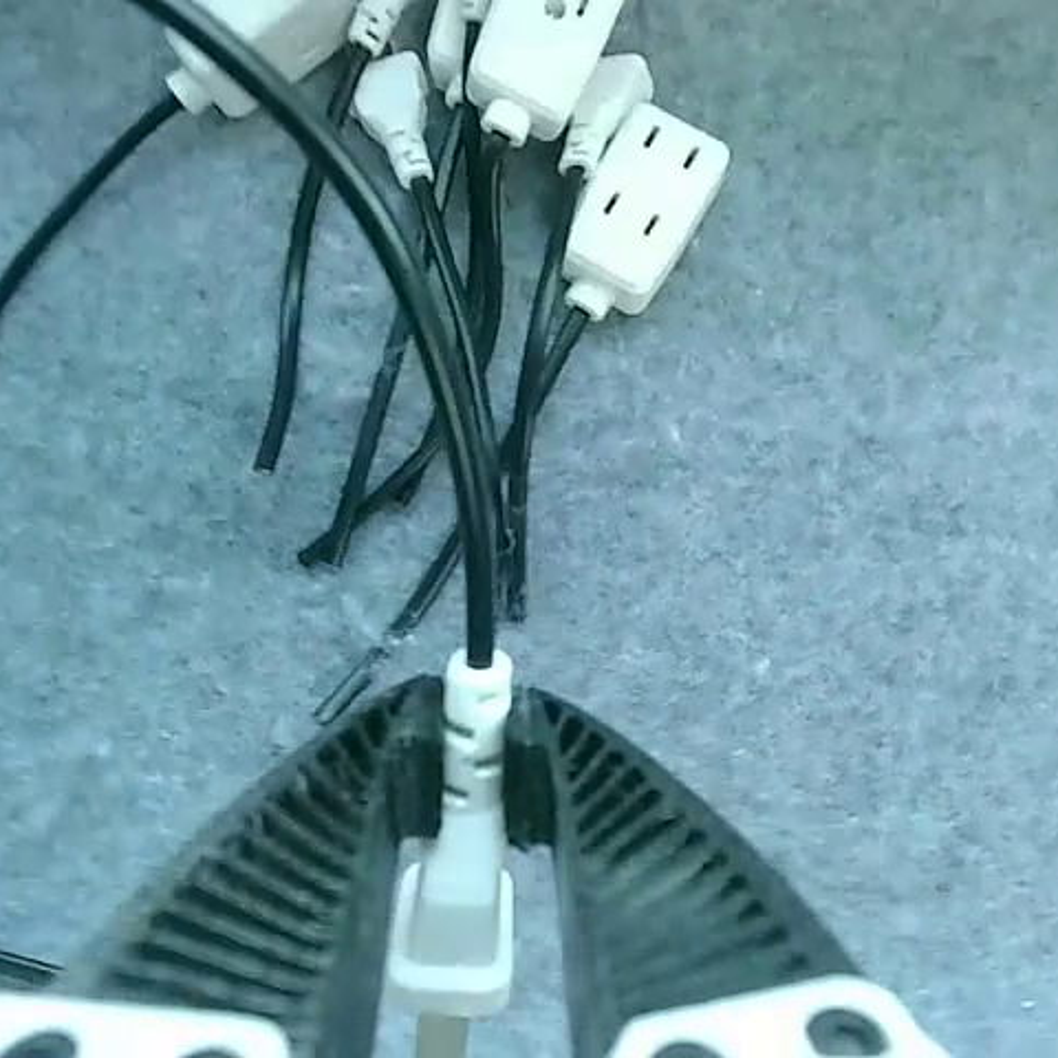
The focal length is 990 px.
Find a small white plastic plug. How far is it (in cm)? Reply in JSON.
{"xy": [391, 93], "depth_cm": 27.3}
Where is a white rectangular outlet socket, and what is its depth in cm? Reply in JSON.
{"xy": [538, 54], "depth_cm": 24.6}
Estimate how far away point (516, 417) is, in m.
0.27
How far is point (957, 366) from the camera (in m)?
0.28
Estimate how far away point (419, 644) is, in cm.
26.9
